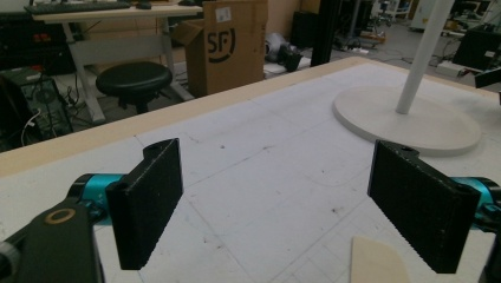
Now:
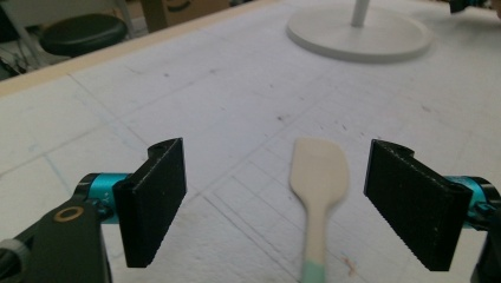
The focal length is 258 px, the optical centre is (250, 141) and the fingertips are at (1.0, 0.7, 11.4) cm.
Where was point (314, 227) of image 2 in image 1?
out of view
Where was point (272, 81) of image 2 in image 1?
[323, 166]
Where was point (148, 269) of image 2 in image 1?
out of view
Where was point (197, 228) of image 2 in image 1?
out of view
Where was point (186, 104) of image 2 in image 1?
[242, 182]
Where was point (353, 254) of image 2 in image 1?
out of view
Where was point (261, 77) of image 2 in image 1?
[312, 159]
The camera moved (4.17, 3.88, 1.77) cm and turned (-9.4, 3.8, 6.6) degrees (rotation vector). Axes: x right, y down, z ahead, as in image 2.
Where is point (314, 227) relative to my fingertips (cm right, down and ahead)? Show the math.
Match in image 1: out of view, so can't triangulate
Depth by eye: about 16.3 cm
Right of the camera = (x - centre x) * depth / focal length = (314 - 250) * 16.3 / 258 = 4.0 cm
Down from the camera = (y - centre y) * depth / focal length = (227 - 141) * 16.3 / 258 = 5.4 cm
Offset = (right, down, depth) - fingertips = (4.0, 5.4, 16.3) - (1.0, 0.7, 11.4) = (3.0, 4.7, 4.9) cm
Between the fingers? no
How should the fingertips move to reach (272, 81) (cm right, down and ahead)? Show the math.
Match in image 1: (323, 166)
Lens distortion: small
Without the rotation = (323, 166) rotated by (9.4, -3.8, -6.6) degrees = (305, 116)
Disparity in y = 116 - 81 = 35 px
Pixels from centre = 116 - 141 = -25 px
Depth = (focal length * move down - pixels from centre * move ahead) / disparity = (258 * 3.88 - (-25) * 1.77) / 35 = (1001.04 - (-44.25)) / 35 = 1045.29 / 35 = 29.9 cm
Right of the camera = (x - centre x) * depth / focal length = (272 - 250) * 29.9 / 258 = 2.5 cm
Down from the camera = (y - centre y) * depth / focal length = (81 - 141) * 29.9 / 258 = -7.0 cm
Offset = (right, down, depth) - fingertips = (2.5, -7.0, 29.9) - (1.0, 0.7, 11.4) = (1.5, -7.7, 18.5) cm
Between the fingers? no
